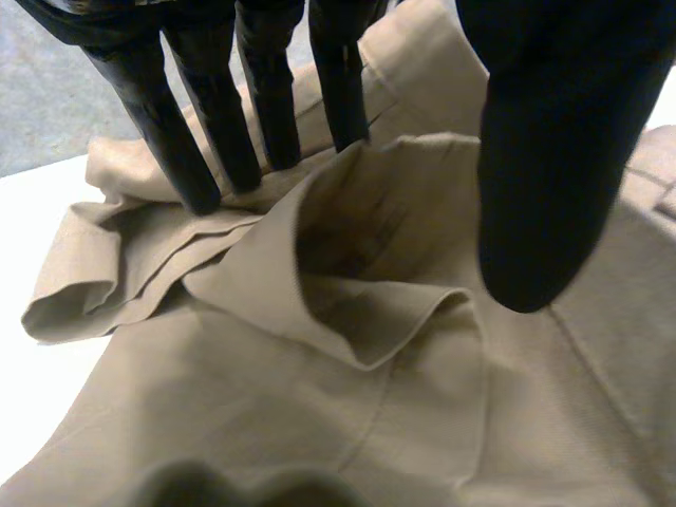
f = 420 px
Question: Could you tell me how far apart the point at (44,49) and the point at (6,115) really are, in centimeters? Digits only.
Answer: 11.1

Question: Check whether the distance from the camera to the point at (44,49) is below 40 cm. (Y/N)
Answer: N.

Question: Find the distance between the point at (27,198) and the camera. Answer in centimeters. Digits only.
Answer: 50.6

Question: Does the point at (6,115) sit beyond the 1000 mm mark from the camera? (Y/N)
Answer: N.

